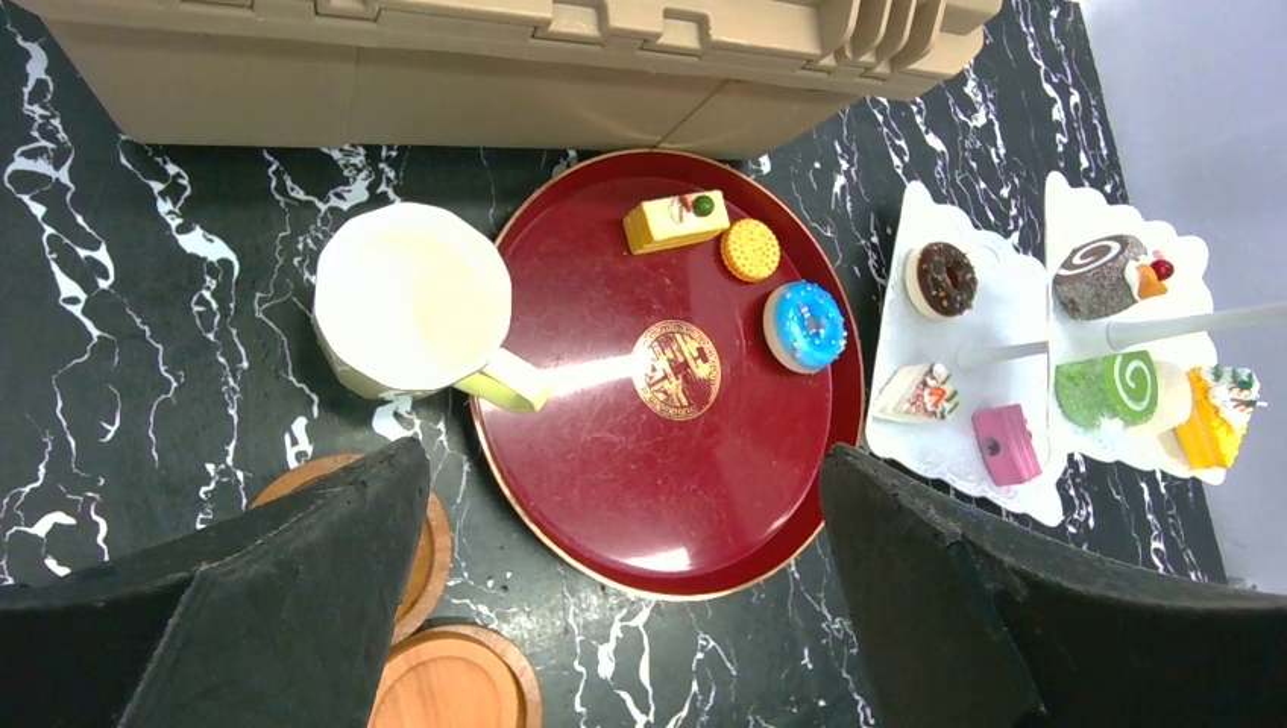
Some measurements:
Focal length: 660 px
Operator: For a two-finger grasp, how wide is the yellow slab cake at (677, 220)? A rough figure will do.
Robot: 3 centimeters.
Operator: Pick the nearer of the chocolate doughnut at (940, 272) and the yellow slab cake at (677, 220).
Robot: The yellow slab cake.
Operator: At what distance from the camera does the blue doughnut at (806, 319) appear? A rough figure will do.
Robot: 48 centimeters.
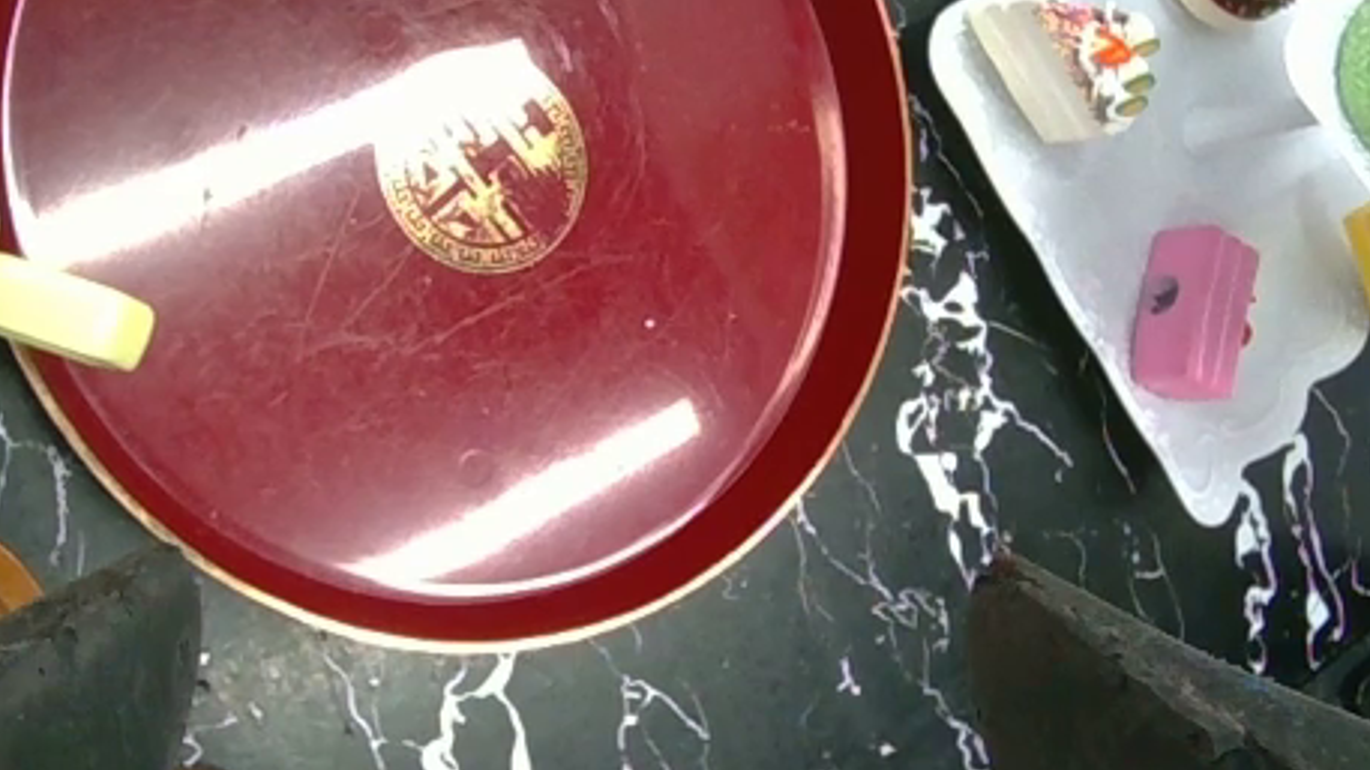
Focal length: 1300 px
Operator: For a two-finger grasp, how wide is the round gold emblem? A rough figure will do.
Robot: 7 centimeters.
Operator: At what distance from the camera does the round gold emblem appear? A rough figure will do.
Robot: 41 centimeters.
